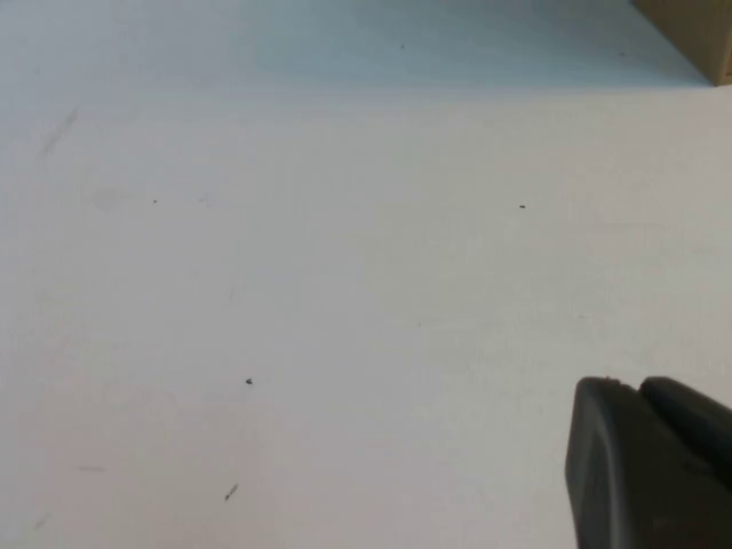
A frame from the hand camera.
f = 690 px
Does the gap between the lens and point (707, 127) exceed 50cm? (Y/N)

N

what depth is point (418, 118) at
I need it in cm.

The camera sees point (418, 118) at a depth of 40.1cm.

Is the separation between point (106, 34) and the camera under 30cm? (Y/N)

N

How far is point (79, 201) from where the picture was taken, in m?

Seen from the camera, point (79, 201) lies at a depth of 0.356m.

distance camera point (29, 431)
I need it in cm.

The range from the camera to point (29, 431) is 26.4cm.

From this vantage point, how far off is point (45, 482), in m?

From the lens, point (45, 482) is about 0.248m away.

